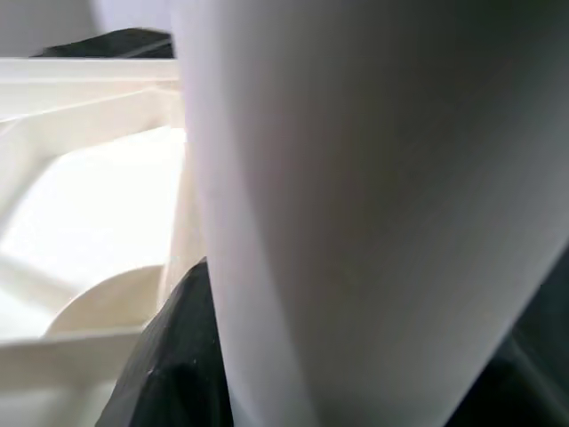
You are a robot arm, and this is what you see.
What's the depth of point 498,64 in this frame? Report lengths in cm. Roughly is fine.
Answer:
4 centimeters
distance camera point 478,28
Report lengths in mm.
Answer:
38 millimeters
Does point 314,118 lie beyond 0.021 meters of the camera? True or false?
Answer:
true
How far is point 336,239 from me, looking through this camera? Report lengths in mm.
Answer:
49 millimeters
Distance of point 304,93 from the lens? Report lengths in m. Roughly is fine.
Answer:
0.04 meters
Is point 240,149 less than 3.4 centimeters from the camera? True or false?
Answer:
false
